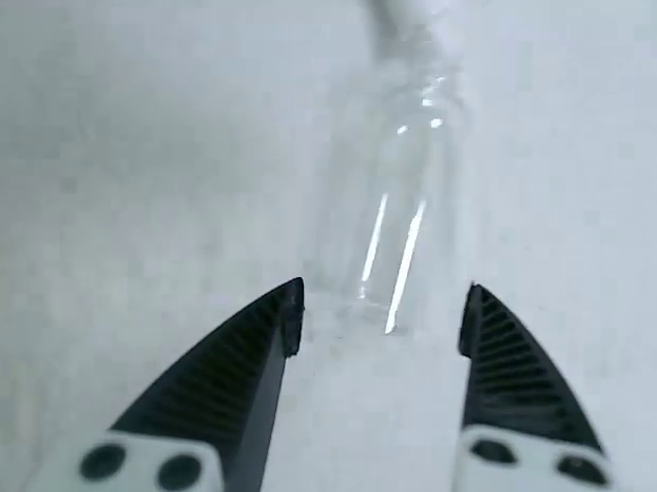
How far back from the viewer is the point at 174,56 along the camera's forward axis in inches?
7.96

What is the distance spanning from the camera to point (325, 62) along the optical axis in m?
0.206

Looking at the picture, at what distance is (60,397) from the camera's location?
0.230 meters

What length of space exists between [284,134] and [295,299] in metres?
0.104

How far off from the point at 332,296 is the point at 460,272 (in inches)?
2.44

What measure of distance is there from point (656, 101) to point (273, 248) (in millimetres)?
189

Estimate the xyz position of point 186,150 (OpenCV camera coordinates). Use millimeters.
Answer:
(-63, -42, 210)

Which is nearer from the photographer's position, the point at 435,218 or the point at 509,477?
the point at 509,477

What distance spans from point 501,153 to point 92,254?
0.192 metres

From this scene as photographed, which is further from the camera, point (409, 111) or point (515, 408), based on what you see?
point (409, 111)

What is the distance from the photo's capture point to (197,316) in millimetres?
226

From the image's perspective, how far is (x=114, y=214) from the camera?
0.214 m

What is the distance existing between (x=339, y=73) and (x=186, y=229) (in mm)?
97

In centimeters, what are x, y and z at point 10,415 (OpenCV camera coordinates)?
(-15.4, 8.2, 23.1)

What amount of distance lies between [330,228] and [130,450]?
0.509ft

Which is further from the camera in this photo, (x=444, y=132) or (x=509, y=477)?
(x=444, y=132)

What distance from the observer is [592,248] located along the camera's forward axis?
0.756 feet

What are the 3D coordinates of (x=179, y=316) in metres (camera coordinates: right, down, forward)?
(-0.070, 0.033, 0.225)

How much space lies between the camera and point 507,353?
103 mm

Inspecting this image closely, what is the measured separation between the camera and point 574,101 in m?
0.217

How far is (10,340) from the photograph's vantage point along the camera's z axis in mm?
224
